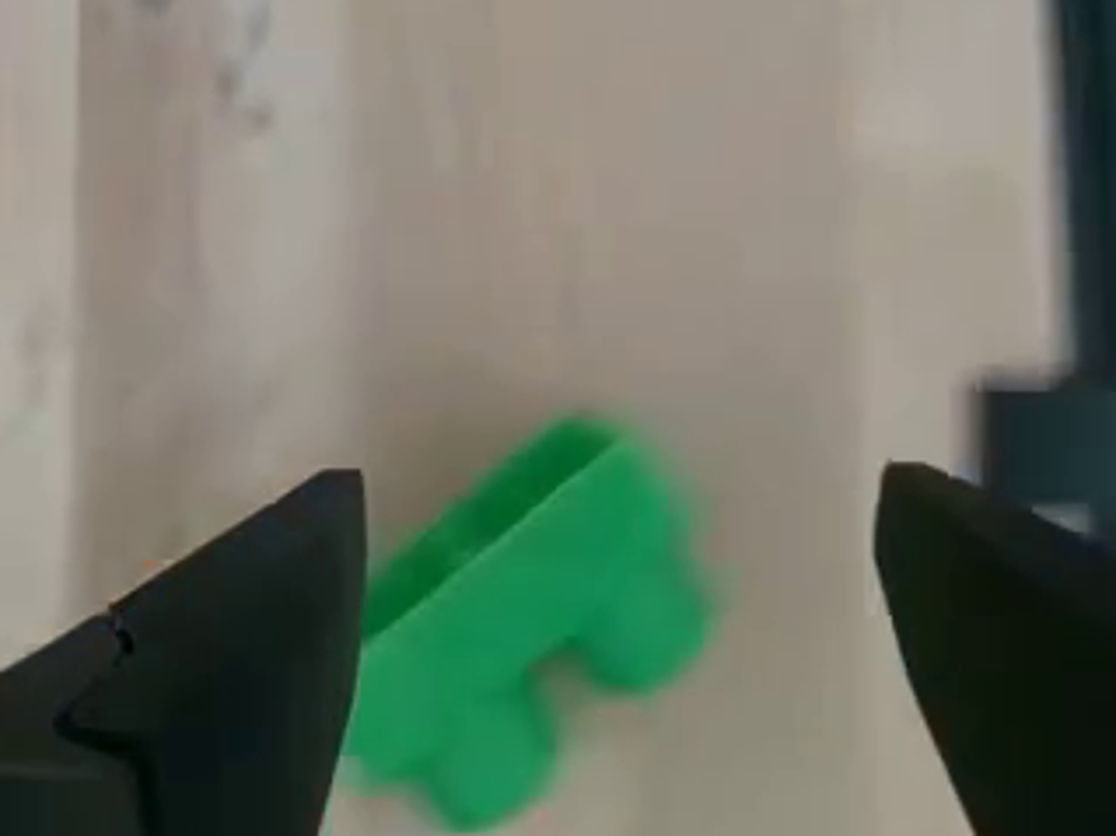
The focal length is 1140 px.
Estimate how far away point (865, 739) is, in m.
0.21
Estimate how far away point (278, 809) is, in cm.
7.9
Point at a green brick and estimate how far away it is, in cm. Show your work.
Location: (519, 617)
Endpoints: (344, 782), (676, 491)
Span in the image = sqrt((676 - 344)**2 + (782 - 491)**2) = 441 px
True span ~ 6.4 cm
Distance = focal length * true span / span in the image = 1140 * 6.4 / 441 = 16.5 cm
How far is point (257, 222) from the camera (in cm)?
19.6
